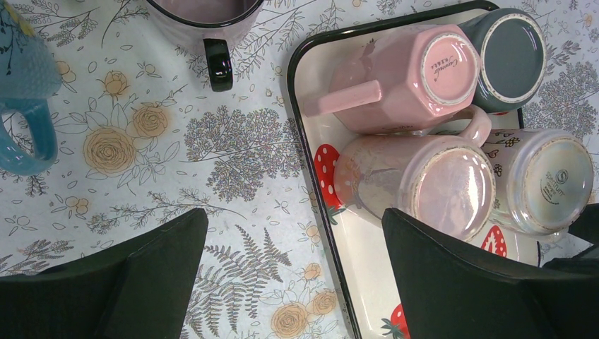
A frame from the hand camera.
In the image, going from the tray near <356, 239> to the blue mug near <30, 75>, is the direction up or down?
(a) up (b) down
a
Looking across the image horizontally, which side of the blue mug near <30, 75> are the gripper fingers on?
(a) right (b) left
a
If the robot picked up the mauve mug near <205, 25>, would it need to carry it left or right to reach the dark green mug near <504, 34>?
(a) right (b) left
a
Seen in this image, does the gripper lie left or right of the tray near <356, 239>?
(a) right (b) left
b
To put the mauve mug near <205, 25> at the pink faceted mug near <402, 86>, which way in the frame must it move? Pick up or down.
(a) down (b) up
a
